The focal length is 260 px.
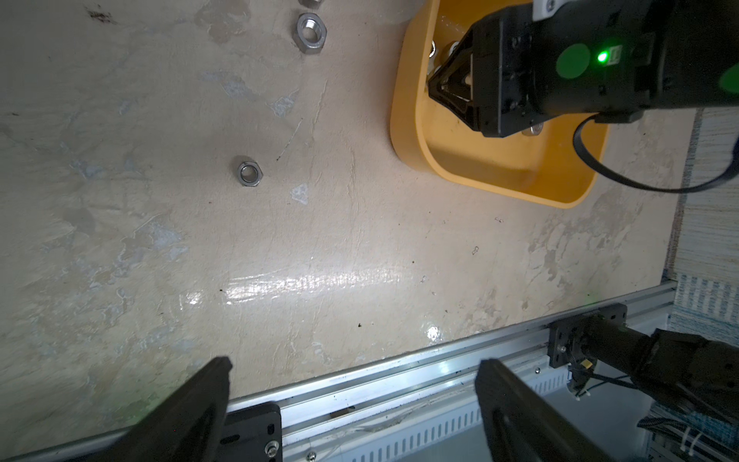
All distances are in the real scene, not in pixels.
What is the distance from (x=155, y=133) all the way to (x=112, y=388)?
0.185 meters

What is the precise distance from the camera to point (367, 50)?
0.234 metres

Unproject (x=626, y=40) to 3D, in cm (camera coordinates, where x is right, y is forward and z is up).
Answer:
(12.1, 11.6, 7.7)

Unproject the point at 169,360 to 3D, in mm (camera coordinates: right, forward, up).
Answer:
(-154, 210, -104)

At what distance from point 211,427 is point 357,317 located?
0.194 metres

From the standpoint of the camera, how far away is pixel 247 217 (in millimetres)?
218

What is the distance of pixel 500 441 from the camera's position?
0.277 feet

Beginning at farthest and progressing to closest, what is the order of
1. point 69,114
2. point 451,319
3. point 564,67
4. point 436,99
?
point 451,319
point 436,99
point 69,114
point 564,67

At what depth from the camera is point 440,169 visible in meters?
0.203

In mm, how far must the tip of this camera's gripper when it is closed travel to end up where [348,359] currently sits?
198

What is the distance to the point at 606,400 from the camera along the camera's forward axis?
1.598 ft

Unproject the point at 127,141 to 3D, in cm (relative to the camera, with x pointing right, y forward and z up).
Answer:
(-16.2, 18.2, 5.5)

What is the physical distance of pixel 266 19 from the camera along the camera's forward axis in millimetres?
202

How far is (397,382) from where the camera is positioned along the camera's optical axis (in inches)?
11.88

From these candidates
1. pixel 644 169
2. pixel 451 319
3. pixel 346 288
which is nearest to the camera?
pixel 346 288

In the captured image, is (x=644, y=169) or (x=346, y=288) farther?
(x=644, y=169)

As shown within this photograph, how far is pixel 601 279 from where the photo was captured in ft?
1.437

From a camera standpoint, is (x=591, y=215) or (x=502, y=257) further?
(x=591, y=215)

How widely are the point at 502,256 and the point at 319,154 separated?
0.265 m

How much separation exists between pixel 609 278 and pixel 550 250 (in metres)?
0.181

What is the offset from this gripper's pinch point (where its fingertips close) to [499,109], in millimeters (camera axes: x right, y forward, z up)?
(85, 61, 115)

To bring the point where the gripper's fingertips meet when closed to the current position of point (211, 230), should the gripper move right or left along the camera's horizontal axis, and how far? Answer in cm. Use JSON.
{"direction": "left", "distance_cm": 11.9}

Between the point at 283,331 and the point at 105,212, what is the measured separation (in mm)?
161

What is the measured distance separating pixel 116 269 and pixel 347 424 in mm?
259

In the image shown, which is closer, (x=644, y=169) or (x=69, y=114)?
(x=69, y=114)

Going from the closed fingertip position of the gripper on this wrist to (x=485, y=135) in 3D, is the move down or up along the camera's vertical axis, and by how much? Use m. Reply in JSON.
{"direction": "up", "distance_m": 0.105}

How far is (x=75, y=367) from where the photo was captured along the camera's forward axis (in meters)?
0.188
